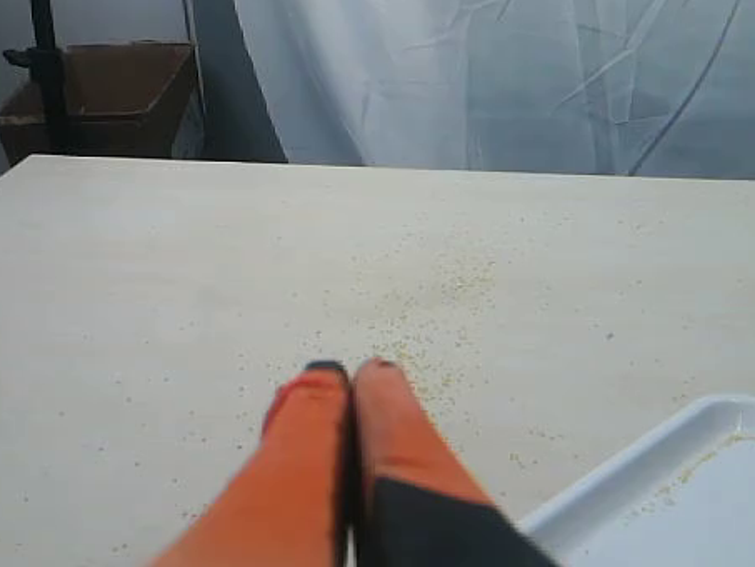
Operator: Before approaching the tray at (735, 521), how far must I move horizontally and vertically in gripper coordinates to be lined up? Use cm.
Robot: 16 centimetres right and 18 centimetres down
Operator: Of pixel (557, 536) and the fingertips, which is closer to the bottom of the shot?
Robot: pixel (557, 536)
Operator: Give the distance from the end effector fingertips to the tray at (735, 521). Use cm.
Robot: 30 centimetres
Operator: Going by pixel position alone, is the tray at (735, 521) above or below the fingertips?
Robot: below
